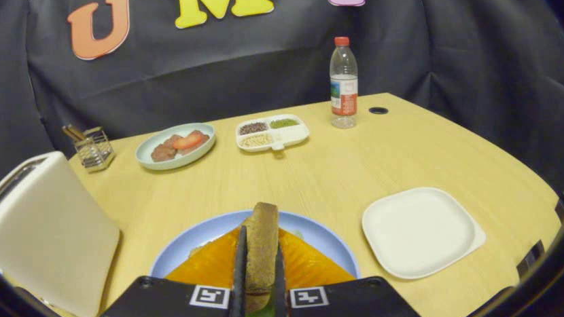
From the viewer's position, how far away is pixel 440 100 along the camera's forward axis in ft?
2.615

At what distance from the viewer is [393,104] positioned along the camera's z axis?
605mm

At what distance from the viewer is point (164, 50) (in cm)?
60.4

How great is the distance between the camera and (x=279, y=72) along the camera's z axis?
29.09 inches

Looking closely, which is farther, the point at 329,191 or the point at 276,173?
the point at 276,173

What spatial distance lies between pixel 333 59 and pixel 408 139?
259mm

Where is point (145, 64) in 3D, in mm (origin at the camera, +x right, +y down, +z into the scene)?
(-495, -378, 607)

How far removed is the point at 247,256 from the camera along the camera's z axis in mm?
110

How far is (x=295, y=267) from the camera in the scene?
9.8 cm

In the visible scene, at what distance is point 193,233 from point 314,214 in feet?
0.512

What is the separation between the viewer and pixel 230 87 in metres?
0.732

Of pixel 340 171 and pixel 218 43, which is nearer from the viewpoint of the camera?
pixel 340 171

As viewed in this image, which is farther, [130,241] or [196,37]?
[196,37]

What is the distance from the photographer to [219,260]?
102 millimetres

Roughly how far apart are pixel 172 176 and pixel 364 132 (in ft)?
1.411

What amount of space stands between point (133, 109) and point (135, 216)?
600mm

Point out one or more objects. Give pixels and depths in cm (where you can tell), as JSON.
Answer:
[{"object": "bottle", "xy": [343, 83], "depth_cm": 43.6}, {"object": "blue plate", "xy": [326, 240], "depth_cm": 21.4}, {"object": "toaster", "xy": [43, 233]}, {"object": "orange bread", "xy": [209, 263], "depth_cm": 9.6}, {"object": "bench", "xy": [342, 172], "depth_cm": 36.0}]

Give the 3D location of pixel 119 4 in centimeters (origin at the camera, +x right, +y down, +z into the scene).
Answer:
(-61.6, -65.3, 43.0)
